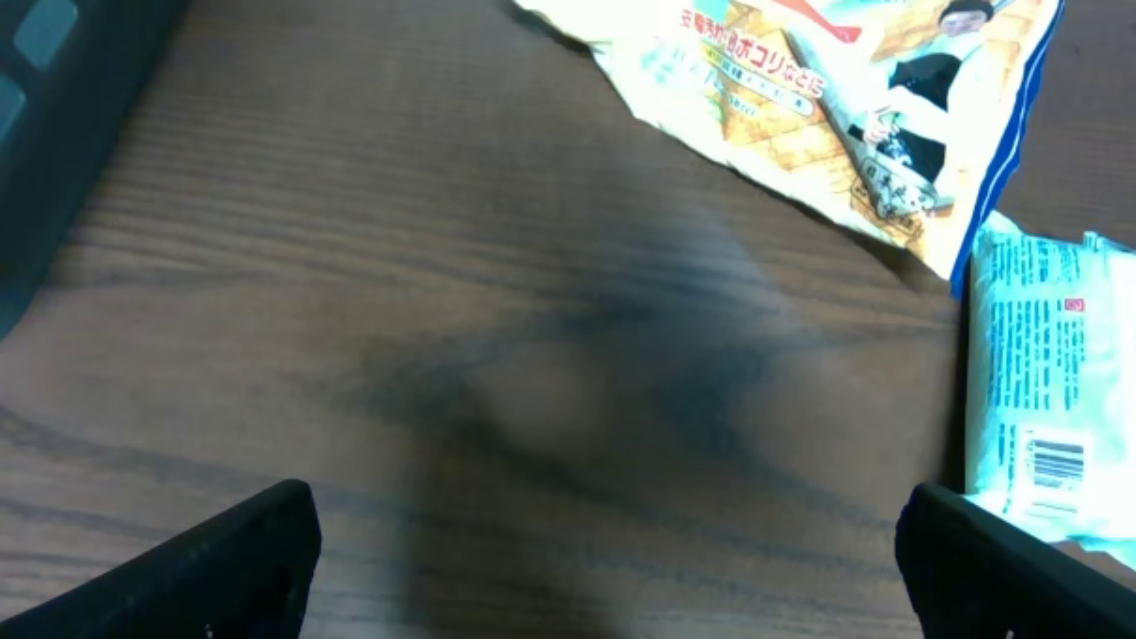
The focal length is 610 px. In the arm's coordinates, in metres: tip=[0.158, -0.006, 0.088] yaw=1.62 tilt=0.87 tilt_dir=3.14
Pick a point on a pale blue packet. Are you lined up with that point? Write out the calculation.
Pale blue packet: pixel (1069, 414)
Spot straight below the gripper: (579, 543)
Offset right in the image: about 0.145 m
Offset up in the image: about 0.035 m
Image right, in the arm's axes = (cos(yaw), sin(yaw)) = (cos(1.62), sin(1.62)) = (-0.049, 0.999)
Image up, in the arm's axes = (-sin(yaw), cos(yaw)) = (-0.999, -0.049)
Move = offset right * image right + offset up * image up = 0.145 * (-0.049, 0.999) + 0.035 * (-0.999, -0.049) = (-0.042, 0.143) m
Goal = tip + move = (0.158, -0.006) + (-0.042, 0.143) = (0.116, 0.137) m
Distance to move = sqrt((-0.042)^2 + 0.143^2) = 0.149 m
Lined up (within 0.02 m)? 0.149 >= 0.02, so no
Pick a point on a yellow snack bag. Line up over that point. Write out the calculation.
Yellow snack bag: pixel (823, 57)
Spot straight below the gripper: (579, 543)
Offset right in the image: about 0.081 m
Offset up in the image: about 0.156 m
Image right, in the arm's axes = (cos(yaw), sin(yaw)) = (cos(1.62), sin(1.62)) = (-0.049, 0.999)
Image up, in the arm's axes = (-sin(yaw), cos(yaw)) = (-0.999, -0.049)
Move = offset right * image right + offset up * image up = 0.081 * (-0.049, 0.999) + 0.156 * (-0.999, -0.049) = (-0.160, 0.073) m
Goal = tip + move = (0.158, -0.006) + (-0.160, 0.073) = (-0.002, 0.067) m
Distance to move = sqrt((-0.160)^2 + 0.073^2) = 0.176 m
Lined up before moving (within 0.02 m)? 0.176 >= 0.02, so no
